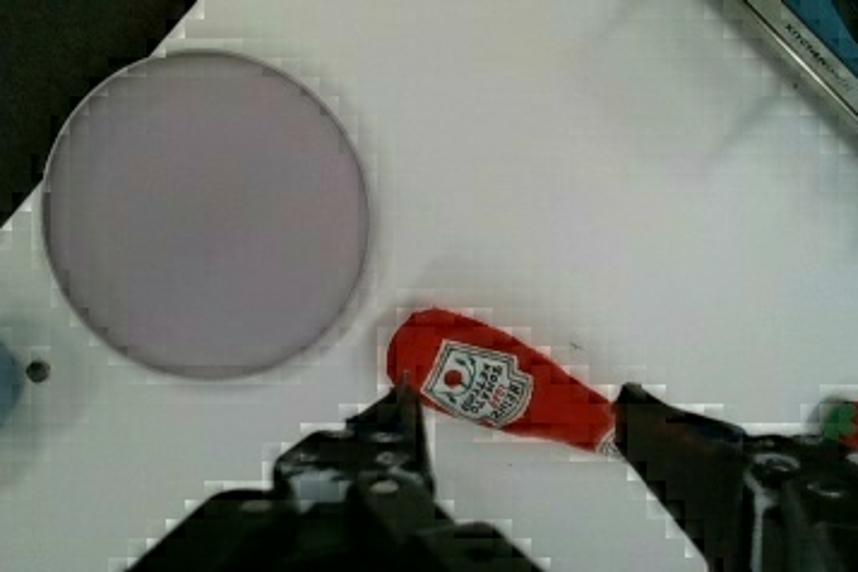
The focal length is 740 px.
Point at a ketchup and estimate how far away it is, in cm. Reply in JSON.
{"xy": [496, 388], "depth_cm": 55.3}
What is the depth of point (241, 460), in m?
0.574
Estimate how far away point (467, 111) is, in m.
0.582
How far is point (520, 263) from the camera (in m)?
0.585
